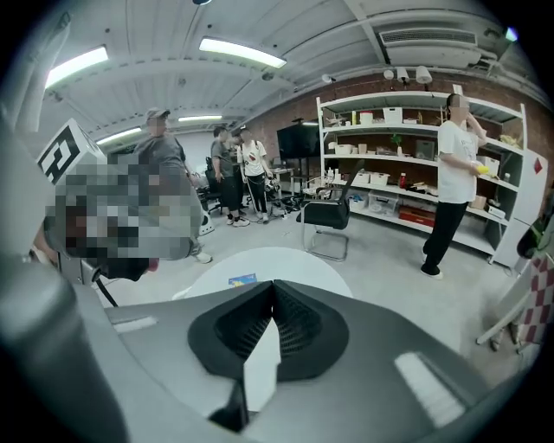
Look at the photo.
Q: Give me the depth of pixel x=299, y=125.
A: Approx. 219.4 cm
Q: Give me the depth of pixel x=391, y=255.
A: Approx. 109.3 cm
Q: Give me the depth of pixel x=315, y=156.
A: Approx. 221.3 cm
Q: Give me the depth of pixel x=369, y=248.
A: Approx. 127.0 cm
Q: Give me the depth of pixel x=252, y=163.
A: Approx. 188.8 cm
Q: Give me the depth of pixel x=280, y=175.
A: Approx. 344.4 cm
